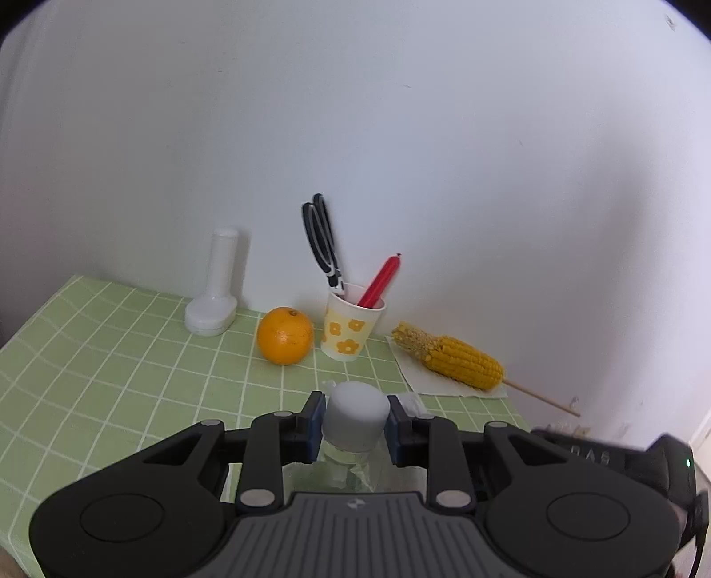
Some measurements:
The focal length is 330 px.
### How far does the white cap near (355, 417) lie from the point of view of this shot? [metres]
about 0.119 m

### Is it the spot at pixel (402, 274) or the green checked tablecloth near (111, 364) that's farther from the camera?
the spot at pixel (402, 274)

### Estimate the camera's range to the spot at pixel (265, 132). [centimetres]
about 35.4 cm

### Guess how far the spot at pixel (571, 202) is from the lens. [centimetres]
about 43.9 cm

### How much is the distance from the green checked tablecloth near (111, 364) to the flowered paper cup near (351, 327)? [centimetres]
about 27.6 cm

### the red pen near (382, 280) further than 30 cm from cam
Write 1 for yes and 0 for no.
1

